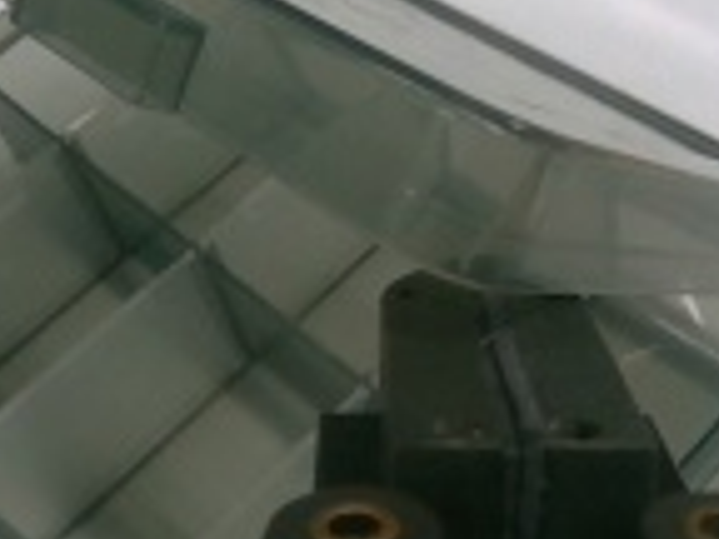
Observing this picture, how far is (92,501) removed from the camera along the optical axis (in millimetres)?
224

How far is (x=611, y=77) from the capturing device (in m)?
0.27

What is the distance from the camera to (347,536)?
73 millimetres

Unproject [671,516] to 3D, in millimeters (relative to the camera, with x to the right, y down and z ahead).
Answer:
(21, 17, 74)

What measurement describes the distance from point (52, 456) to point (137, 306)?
0.111ft

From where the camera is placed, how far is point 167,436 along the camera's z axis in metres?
0.23

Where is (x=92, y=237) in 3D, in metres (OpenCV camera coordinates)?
(-0.062, -0.007, 0.254)

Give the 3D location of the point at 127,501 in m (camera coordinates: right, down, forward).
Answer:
(-0.048, 0.049, 0.226)

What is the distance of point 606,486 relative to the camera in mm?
76

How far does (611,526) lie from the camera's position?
7.7 centimetres

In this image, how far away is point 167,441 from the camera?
23.2 centimetres

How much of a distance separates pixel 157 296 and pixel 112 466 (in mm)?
40

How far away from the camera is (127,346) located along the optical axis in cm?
21.0

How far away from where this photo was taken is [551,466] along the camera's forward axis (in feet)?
0.25
